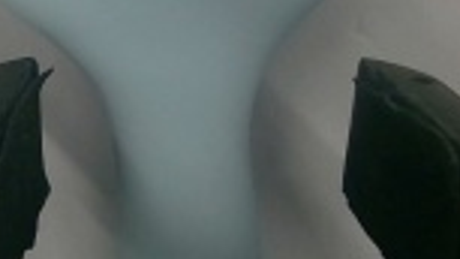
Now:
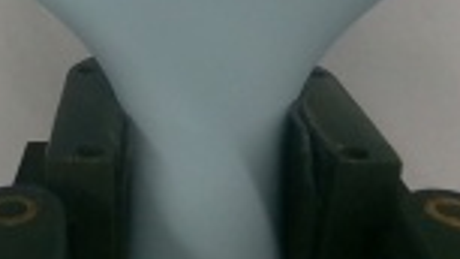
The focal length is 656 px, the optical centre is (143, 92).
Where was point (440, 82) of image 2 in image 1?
out of view
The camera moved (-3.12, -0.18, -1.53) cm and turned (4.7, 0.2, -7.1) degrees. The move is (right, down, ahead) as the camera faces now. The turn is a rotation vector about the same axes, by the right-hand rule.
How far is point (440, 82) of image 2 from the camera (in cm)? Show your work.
Same point in image 1: out of view, so can't triangulate
Depth ≈ 13.9 cm
